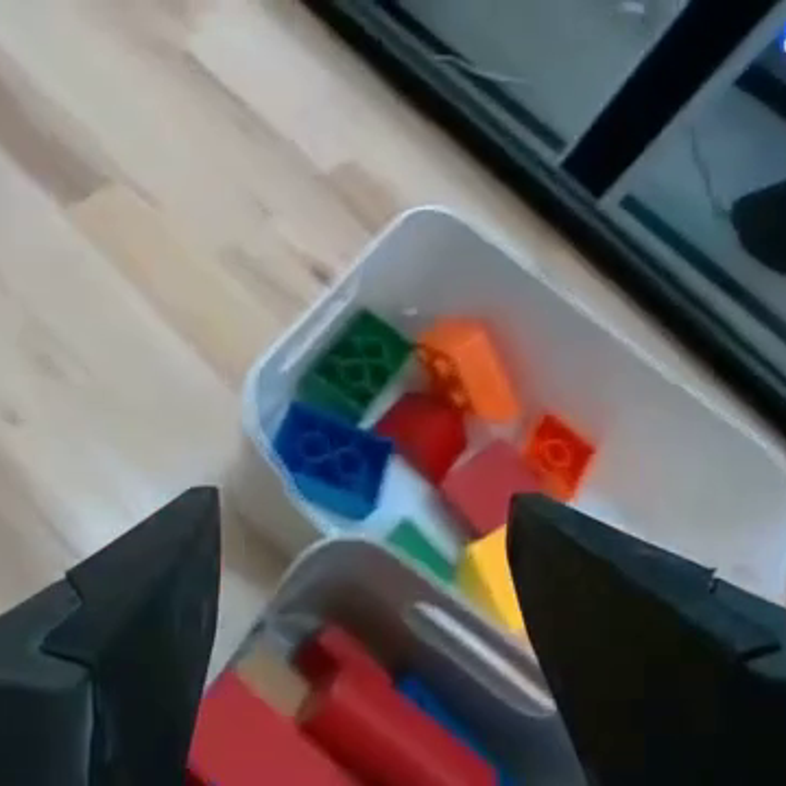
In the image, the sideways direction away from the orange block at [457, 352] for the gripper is left.
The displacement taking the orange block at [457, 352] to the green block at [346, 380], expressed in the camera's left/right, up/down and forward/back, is 0.047 metres left, 0.012 metres down and 0.007 metres forward.
